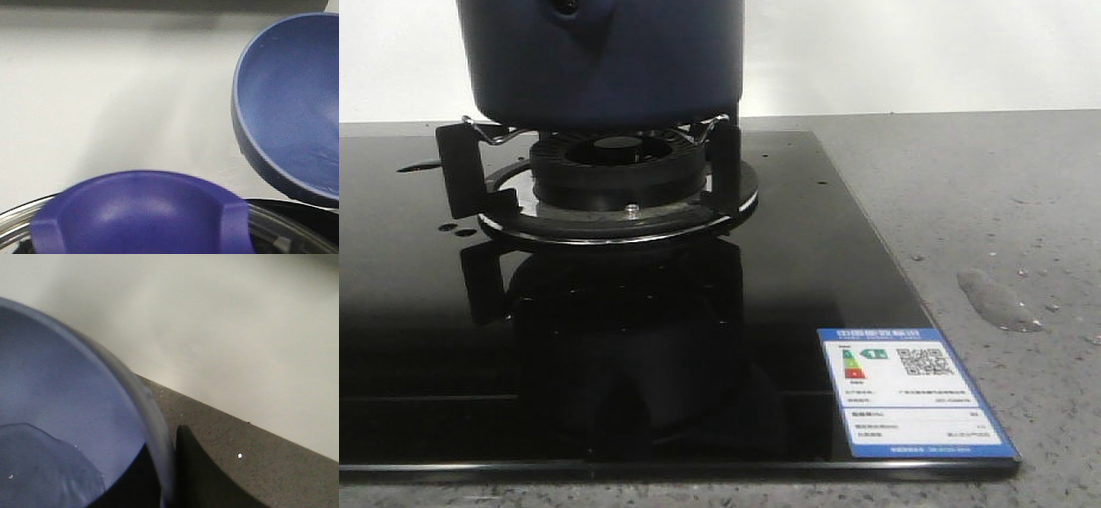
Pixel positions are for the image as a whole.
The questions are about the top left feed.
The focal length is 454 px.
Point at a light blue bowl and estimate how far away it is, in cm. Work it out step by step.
Pixel: (317, 107)
Opposite edges: (338, 14), (338, 207)
Size in the image = 207 - 14 = 193 px
True size: about 13.6 cm
Depth = focal length * true size / size in the image = 454 * 13.6 / 193 = 32.0 cm
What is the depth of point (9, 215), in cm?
17.4
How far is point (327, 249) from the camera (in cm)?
17.5
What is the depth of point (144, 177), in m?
0.128
